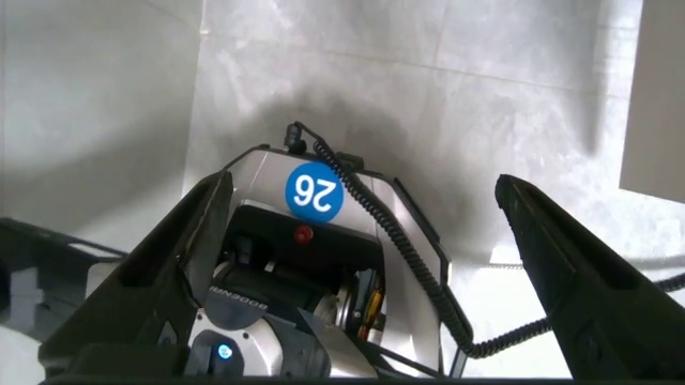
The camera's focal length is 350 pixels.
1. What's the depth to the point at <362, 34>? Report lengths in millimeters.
~723 mm.
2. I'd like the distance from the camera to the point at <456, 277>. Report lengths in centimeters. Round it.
~73 cm.
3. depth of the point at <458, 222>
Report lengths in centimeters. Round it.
~71 cm.
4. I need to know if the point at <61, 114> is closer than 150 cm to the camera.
Yes.
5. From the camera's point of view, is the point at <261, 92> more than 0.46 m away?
Yes.
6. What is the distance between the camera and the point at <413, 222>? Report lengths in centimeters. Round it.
~50 cm.
